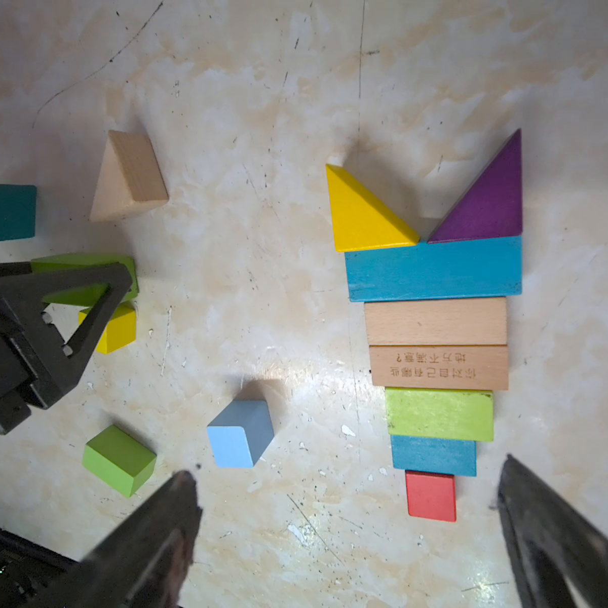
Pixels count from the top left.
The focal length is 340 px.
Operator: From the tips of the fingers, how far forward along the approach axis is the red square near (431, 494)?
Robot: 7.6 centimeters
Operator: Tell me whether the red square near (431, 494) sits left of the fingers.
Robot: no
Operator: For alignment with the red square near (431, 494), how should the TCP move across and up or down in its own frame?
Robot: right 5.0 centimeters / down 11.2 centimeters
